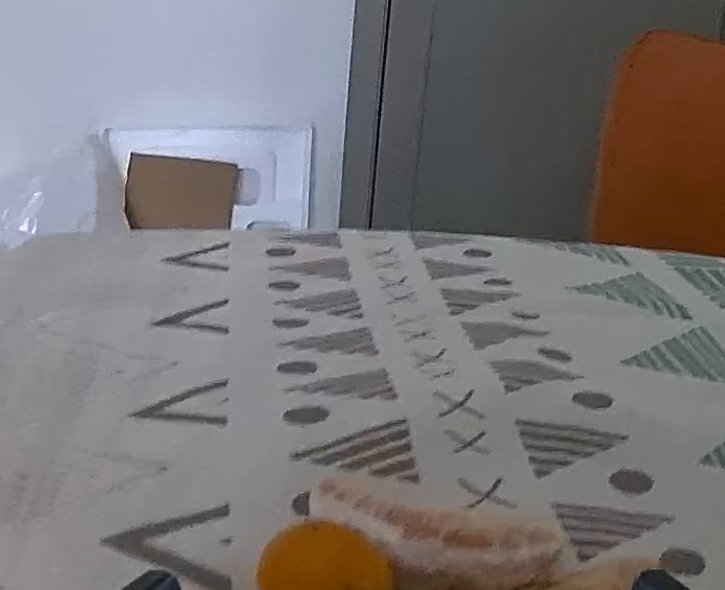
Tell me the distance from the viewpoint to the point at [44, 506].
249 mm from the camera.

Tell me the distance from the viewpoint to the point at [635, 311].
426 mm from the camera.

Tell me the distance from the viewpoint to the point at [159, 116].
1621 mm from the camera.

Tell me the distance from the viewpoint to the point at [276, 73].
1607 mm from the camera.

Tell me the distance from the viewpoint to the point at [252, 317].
393 mm from the camera.

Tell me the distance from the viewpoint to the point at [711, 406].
336 mm from the camera.

